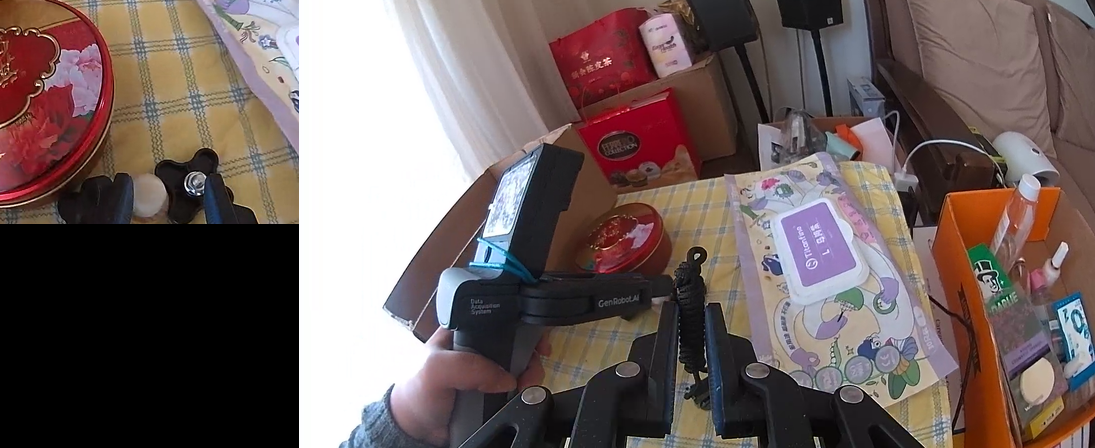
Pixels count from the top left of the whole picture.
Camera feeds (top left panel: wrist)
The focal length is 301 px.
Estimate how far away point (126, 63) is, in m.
0.193
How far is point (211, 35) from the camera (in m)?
0.215
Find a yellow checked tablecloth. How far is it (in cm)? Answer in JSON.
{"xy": [170, 66], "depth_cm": 19.7}
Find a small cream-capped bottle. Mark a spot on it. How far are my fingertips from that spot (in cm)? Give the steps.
Where the fingertips would meet: at (166, 184), depth ~ 13.1 cm
Small cream-capped bottle: at (149, 190), depth ~ 13.1 cm
Ahead = object depth - fingertip depth = 13.1 - 13.1 = 0.0 cm
Right of the fingertips ~ -0.8 cm
Down from the fingertips ~ 0.3 cm
Total distance = sqrt(ahead**2 + right**2 + down**2) = sqrt(0.0**2 + (-0.8)**2 + 0.3**2) = 0.9 cm
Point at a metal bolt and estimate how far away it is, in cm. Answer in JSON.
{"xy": [187, 182], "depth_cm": 15.0}
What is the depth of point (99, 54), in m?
0.138
